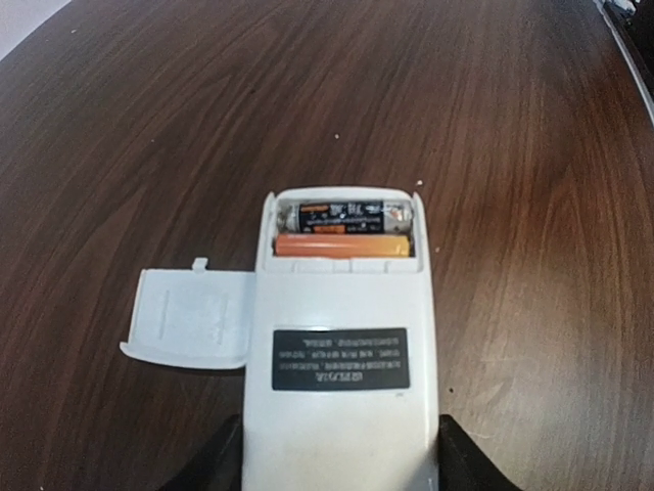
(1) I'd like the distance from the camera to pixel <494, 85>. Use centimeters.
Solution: 16.5 cm
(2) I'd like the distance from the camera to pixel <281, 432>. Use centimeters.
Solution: 7.5 cm
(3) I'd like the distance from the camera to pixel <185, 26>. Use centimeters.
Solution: 20.8 cm
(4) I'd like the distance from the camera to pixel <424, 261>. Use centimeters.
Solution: 9.5 cm
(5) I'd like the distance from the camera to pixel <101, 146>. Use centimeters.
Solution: 15.4 cm
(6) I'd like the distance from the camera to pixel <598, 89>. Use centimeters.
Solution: 17.1 cm
